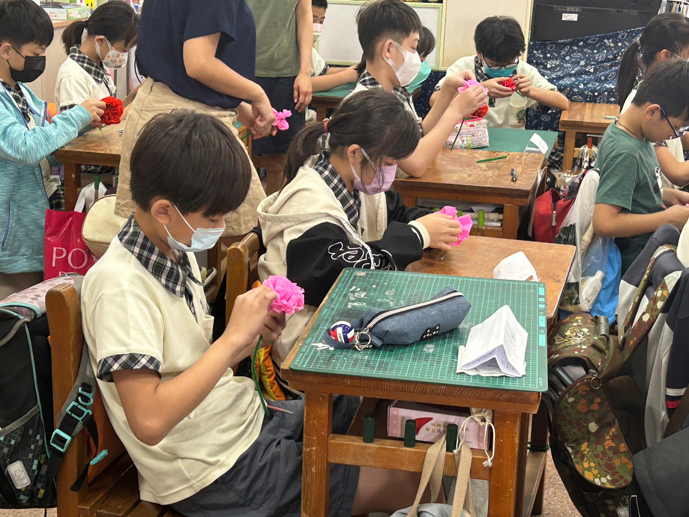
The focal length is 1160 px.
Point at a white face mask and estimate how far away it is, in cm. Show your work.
Position in the image: (196, 238)
Endpoints: (167, 238), (222, 236)
Span in pixels = √((222 - 167)² + (238 - 236)²) = 55 px
Actual span ≈ 9.6 cm
Distance from the camera = focal length · actual span / span in pixels = 1160 · 9.6 / 55 = 202.5 cm
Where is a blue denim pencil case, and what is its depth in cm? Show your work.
Position in the image: (407, 322)
Endpoints: (324, 343), (470, 304)
Span in pixels = √((470 - 324)² + (343 - 304)²) = 151 px
Actual span ≈ 26.2 cm
Distance from the camera = focal length · actual span / span in pixels = 1160 · 26.2 / 151 = 201.3 cm
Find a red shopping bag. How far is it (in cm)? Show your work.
Position in the image: (65, 245)
Endpoints: (62, 211), (67, 272)
Span in pixels = √((67 - 62)² + (272 - 211)²) = 61 px
Actual span ≈ 17.1 cm
Distance from the camera = focal length · actual span / span in pixels = 1160 · 17.1 / 61 = 325.2 cm
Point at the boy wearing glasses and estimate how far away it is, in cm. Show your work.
Position in the image: (504, 67)
Endpoints: (476, 27), (544, 112)
Span in pixels = √((544 - 476)² + (112 - 27)²) = 109 px
Actual span ≈ 44.5 cm
Distance from the camera = focal length · actual span / span in pixels = 1160 · 44.5 / 109 = 473.6 cm
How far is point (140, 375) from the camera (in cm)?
192.9
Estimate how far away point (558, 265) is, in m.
2.508
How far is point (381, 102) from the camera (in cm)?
258.1
